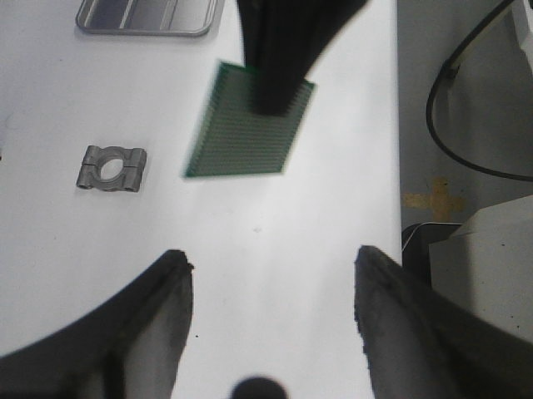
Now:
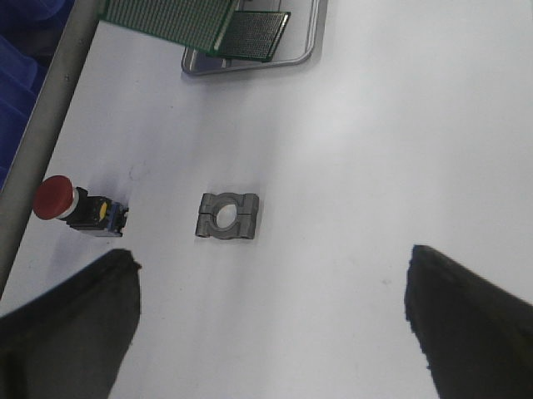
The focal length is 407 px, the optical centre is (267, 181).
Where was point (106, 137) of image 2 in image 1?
out of view
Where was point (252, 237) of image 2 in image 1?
[137, 189]
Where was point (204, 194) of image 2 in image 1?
[89, 147]
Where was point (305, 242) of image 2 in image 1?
[188, 195]
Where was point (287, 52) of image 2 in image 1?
[186, 24]
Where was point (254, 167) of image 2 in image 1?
[144, 126]
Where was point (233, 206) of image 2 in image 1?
[119, 161]
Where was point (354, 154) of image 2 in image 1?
hidden
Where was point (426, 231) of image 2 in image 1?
[293, 189]
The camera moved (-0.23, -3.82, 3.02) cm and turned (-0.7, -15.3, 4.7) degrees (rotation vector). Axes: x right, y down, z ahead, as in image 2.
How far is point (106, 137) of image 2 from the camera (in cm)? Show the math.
Same point in image 1: out of view, so can't triangulate
Depth ≈ 45.0 cm
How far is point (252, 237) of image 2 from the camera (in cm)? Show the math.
Same point in image 1: (137, 189)
Lens distortion: small
Corrected for the turn = (137, 189) rotated by (0.7, 15.3, -4.7) degrees = (251, 190)
Parallax in y = 190 − 237 = -47 px
Pixels from centre = 190 − 181 = 9 px
Depth = (focal length × move down − pixels from centre × move ahead) / parallax = (407 × (-3.82) − 9 × 3.02) / (-47) = (-1554.74 − 27.18) / (-47) = -1581.92 / (-47) = 33.7 cm
